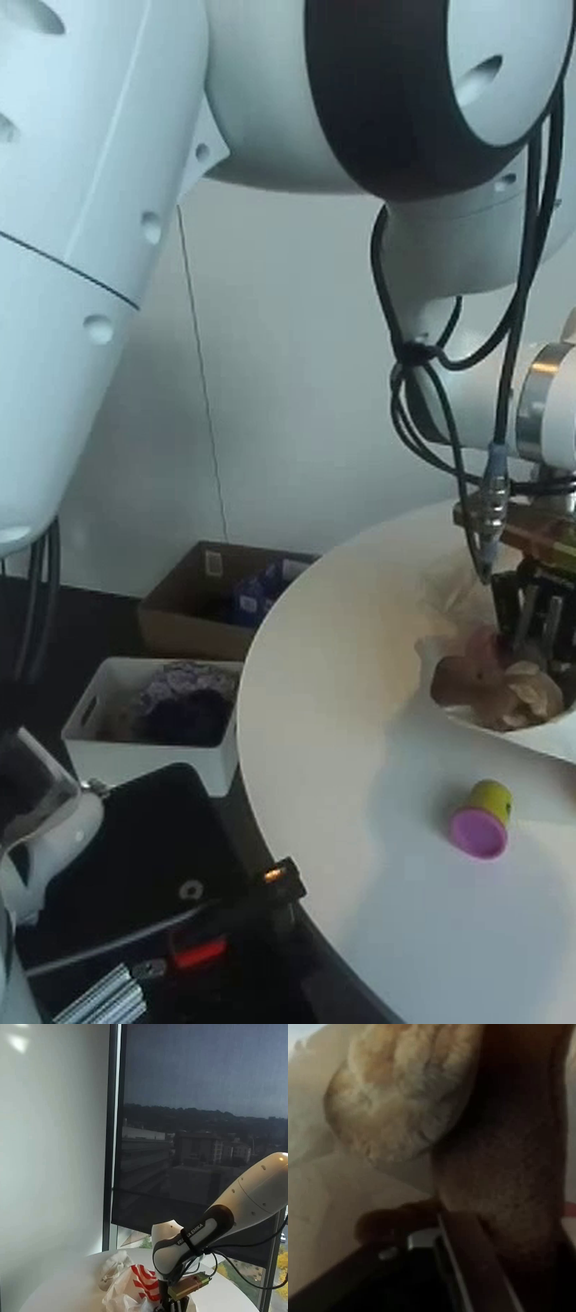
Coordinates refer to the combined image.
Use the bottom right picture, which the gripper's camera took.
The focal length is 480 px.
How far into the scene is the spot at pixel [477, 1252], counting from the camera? About 11.2 cm.
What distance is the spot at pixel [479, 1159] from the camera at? Estimated at 12.6 cm.
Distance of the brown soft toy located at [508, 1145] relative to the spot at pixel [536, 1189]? It's about 1.4 cm.
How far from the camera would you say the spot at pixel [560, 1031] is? 11.3 cm from the camera.
